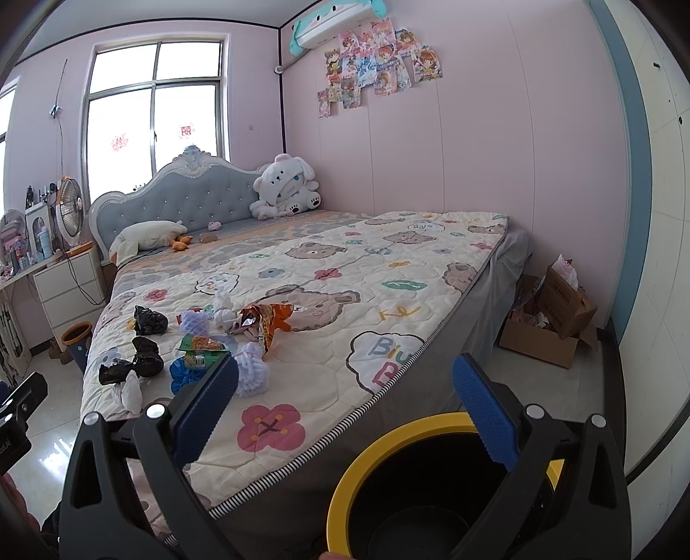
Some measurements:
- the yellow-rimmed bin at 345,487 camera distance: 21.0 cm.
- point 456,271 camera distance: 68.6 cm.
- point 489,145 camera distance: 125.8 cm.
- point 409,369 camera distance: 37.6 cm.
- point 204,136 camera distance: 209.0 cm.
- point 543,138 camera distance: 99.7 cm.
